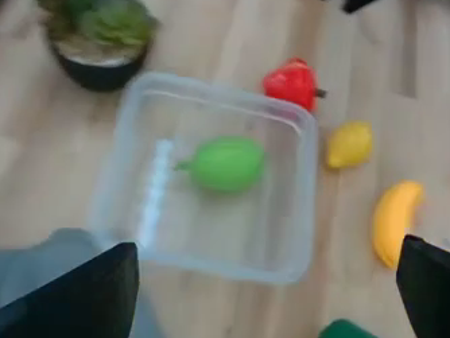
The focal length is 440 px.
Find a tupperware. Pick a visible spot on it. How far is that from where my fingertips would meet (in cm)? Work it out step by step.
Where the fingertips would meet: at (265, 260), depth ~ 11.0 cm
Tupperware: at (181, 236), depth ~ 39.5 cm
Ahead = object depth - fingertip depth = 39.5 - 11.0 = 28.5 cm
Right of the fingertips ~ -5.0 cm
Down from the fingertips ~ 2.8 cm
Distance = sqrt(ahead**2 + right**2 + down**2) = sqrt(28.5**2 + (-5.0)**2 + 2.8**2) = 29.1 cm
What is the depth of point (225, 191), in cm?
42.4
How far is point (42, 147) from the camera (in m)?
0.410
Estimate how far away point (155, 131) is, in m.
0.441
